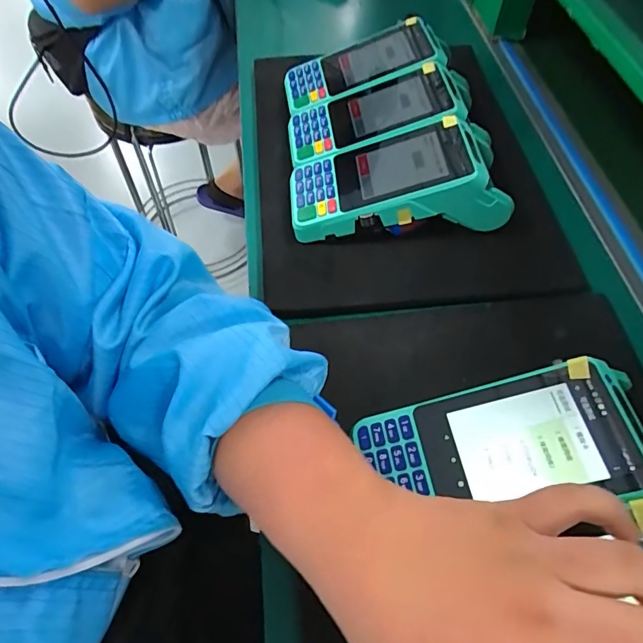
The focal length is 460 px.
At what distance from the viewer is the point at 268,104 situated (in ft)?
1.595

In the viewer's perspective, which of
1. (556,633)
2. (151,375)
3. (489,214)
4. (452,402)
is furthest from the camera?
(489,214)

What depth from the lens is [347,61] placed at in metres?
0.457

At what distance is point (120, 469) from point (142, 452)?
1.7 cm

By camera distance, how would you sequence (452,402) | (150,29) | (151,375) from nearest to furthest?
(151,375)
(452,402)
(150,29)

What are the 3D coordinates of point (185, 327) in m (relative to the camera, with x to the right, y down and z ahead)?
(-0.074, 0.004, 0.252)

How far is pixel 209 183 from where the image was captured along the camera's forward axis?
136.7 centimetres

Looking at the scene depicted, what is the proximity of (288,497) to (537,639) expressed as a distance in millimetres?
101

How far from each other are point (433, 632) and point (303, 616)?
9.3 centimetres

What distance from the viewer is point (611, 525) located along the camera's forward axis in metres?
0.176

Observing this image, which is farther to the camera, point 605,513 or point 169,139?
point 169,139

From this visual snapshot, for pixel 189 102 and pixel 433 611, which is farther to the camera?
pixel 189 102

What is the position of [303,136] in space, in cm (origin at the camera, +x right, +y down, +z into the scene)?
(-1.6, -16.5, 42.0)

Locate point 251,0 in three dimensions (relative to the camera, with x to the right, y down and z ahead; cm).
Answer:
(-9.5, -43.4, 64.4)

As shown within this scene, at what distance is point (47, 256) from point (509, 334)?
0.318m

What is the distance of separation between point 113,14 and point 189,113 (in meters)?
0.168

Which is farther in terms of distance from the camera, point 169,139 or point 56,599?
point 169,139

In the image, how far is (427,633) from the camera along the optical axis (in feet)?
0.525

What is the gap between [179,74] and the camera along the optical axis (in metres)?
0.790

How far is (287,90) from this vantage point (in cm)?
46.6

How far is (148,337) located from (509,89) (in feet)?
1.535

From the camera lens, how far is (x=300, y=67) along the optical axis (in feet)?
1.528

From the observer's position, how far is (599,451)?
0.757 ft
